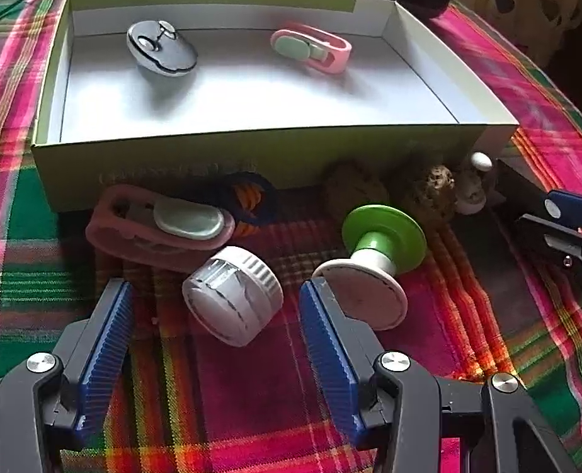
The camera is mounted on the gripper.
the camera and the spot at pixel (353, 86) less than 53 centimeters apart? Return a boolean.
true
Next: depth of the spot at pixel (134, 268) minus depth of the spot at pixel (82, 455).
My estimate is 3.8 centimeters.
Which is more close to camera, the spot at pixel (351, 290) or the spot at pixel (112, 411)?
Closer: the spot at pixel (112, 411)
